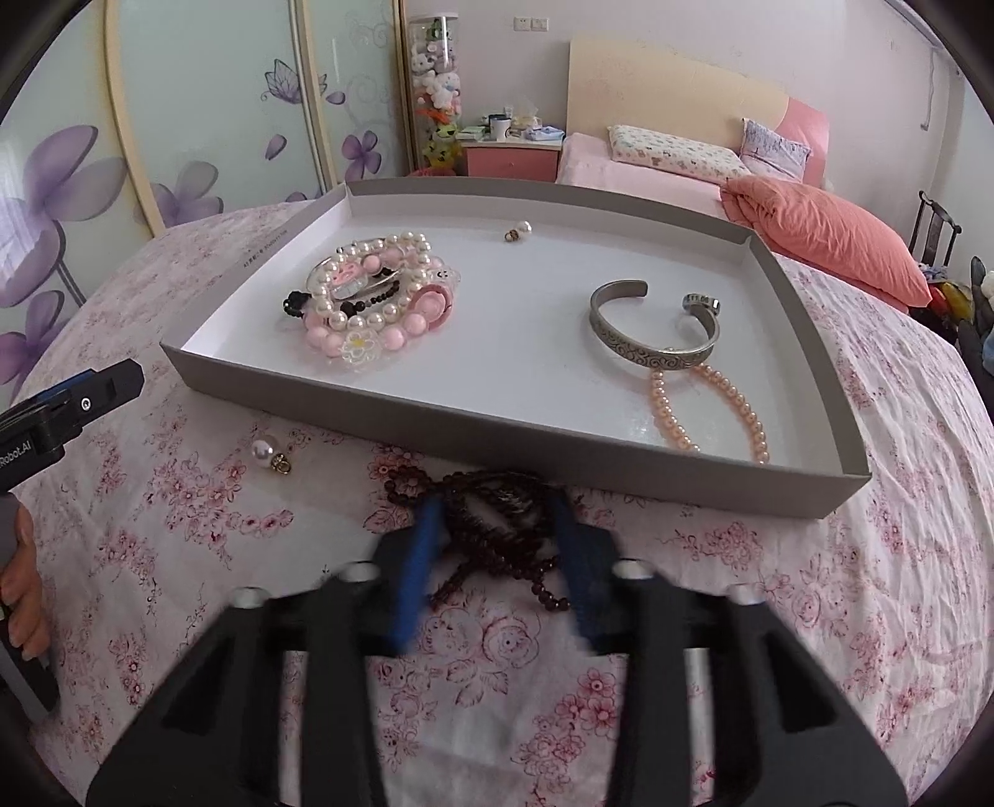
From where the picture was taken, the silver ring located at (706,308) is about 7in away.
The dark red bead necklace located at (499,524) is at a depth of 5in.
